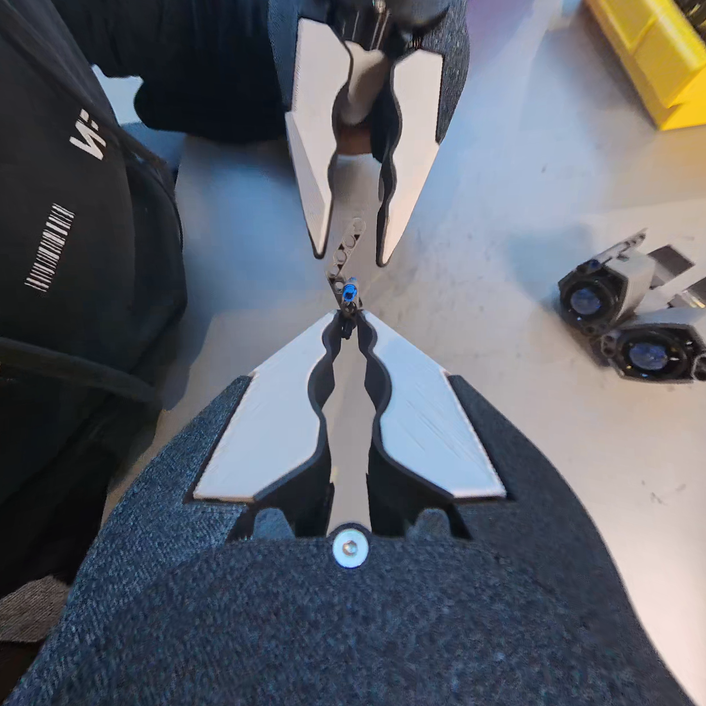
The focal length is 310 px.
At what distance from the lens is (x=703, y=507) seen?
0.579 feet

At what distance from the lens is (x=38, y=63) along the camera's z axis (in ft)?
0.530

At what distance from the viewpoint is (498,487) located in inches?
2.58

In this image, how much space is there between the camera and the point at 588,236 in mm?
230

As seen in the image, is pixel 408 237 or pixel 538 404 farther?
pixel 408 237

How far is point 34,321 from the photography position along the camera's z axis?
0.152m

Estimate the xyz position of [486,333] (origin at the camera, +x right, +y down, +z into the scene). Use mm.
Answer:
(92, -14, 216)

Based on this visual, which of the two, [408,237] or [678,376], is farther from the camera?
[408,237]

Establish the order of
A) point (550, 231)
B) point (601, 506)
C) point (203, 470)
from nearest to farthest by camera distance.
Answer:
1. point (203, 470)
2. point (601, 506)
3. point (550, 231)

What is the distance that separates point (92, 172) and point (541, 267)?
0.297m

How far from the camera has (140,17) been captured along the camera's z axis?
0.792ft

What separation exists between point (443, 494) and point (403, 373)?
1.55 inches

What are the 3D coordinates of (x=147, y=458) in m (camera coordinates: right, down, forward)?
(-0.137, 0.070, 0.214)

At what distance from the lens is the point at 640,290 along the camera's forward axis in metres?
0.178

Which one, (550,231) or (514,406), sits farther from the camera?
(550,231)

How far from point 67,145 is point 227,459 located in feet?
0.710

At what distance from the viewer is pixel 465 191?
0.823 ft

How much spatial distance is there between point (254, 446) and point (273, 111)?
31.5 centimetres

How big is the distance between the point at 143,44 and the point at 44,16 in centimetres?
9.8

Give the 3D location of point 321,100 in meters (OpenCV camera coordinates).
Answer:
(-0.014, -0.116, 0.141)

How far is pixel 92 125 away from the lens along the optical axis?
187 millimetres

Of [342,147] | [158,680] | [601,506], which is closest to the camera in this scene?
[158,680]

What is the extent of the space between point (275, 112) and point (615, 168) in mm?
287
